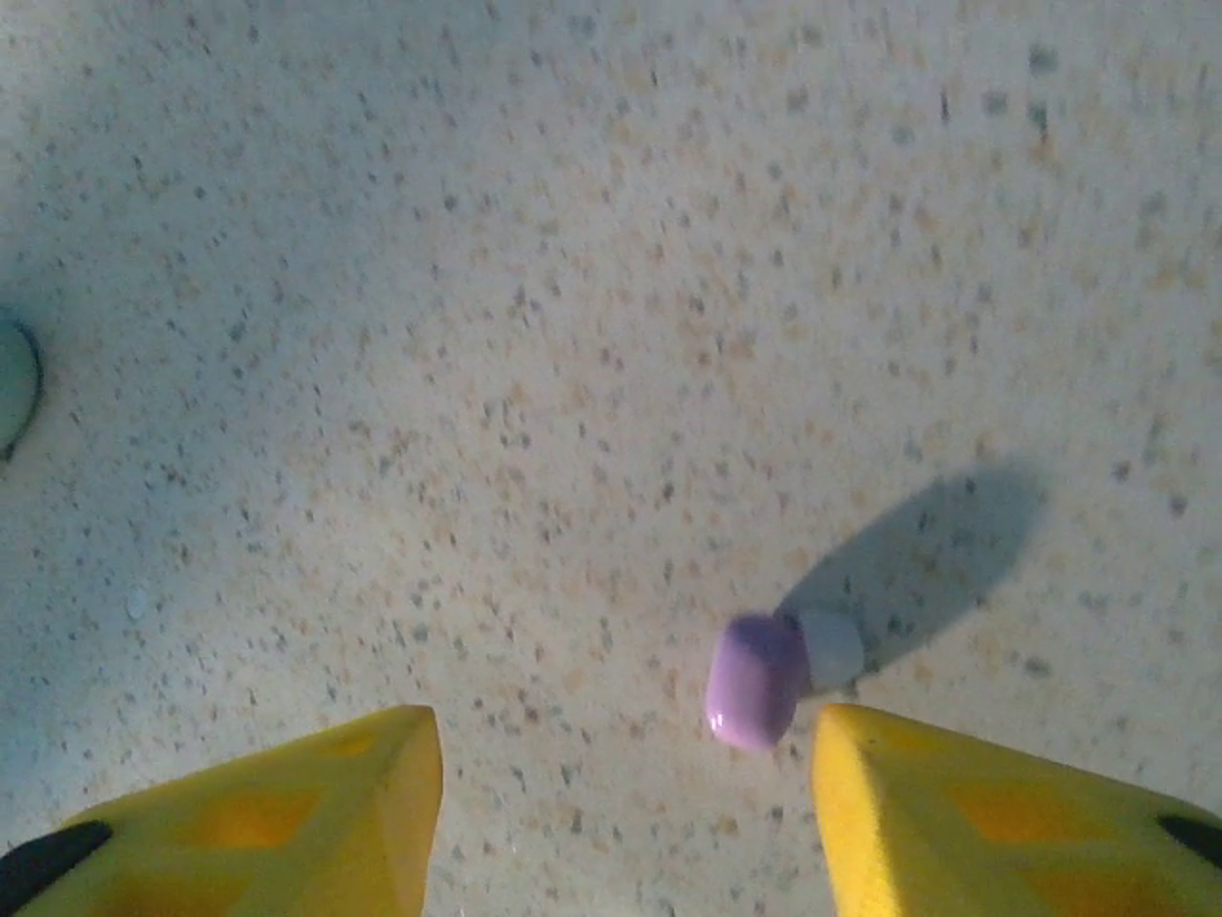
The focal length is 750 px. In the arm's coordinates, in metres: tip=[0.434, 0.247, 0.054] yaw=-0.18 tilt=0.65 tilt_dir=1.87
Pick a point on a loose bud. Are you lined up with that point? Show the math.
Loose bud: at (762, 677)
Going straight down, the gripper lands at: (699, 689)
Gap right in the image ≈ 0.012 m
Gap up in the image ≈ 0.003 m
Image right, in the arm's axes = (cos(yaw), sin(yaw)) = (cos(-0.18), sin(-0.18)) = (0.984, -0.179)
Image up, in the arm's axes = (-sin(yaw), cos(yaw)) = (0.179, 0.984)
Move = gap right × image right + gap up × image up = 0.012 × (0.984, -0.179) + 0.003 × (0.179, 0.984) = (0.012, 0.001) m
Goal = tip + move = (0.434, 0.247) + (0.012, 0.001) = (0.446, 0.248) m
Distance to move = √(0.012² + 0.001²) = 0.012 m
Lined up (within 0.02 m)? 0.012 < 0.02, so yes
